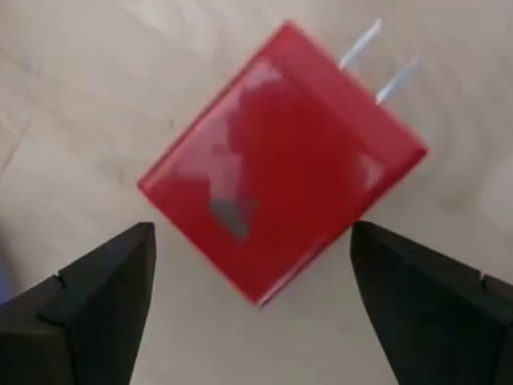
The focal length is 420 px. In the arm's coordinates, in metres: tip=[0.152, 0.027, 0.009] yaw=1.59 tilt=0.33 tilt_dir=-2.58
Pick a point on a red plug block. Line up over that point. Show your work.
Red plug block: at (292, 152)
Going straight down, the gripper lands at: (251, 238)
Error right in the picture ≈ 0.009 m
Error up in the picture ≈ 0.023 m
Picture right, in the arm's axes = (cos(yaw), sin(yaw)) = (cos(1.59), sin(1.59)) = (-0.019, 1.000)
Picture up, in the arm's axes = (-sin(yaw), cos(yaw)) = (-1.000, -0.019)
Move = error right · picture right + error up · picture up = 0.009 · (-0.019, 1.000) + 0.023 · (-1.000, -0.019) = (-0.023, 0.009) m
New position = tip + move = (0.152, 0.027) + (-0.023, 0.009) = (0.129, 0.036) m
Distance to move = √((-0.023)² + 0.009²) = 0.025 m
Already lined up (within 0.02 m)? 0.025 ≥ 0.02, so no
